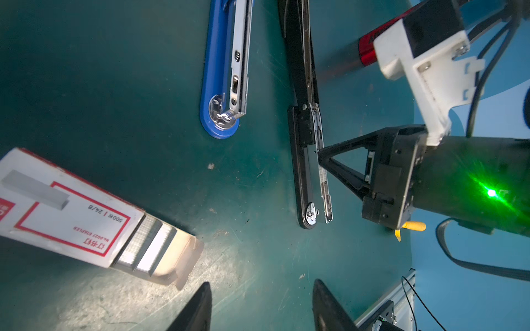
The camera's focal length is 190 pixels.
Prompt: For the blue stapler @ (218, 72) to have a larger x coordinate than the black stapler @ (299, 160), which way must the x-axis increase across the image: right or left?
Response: Left.

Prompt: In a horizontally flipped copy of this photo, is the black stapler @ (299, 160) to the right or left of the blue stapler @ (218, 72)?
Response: Left.

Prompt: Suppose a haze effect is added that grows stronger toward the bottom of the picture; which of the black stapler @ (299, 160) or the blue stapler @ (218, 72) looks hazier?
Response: The black stapler.

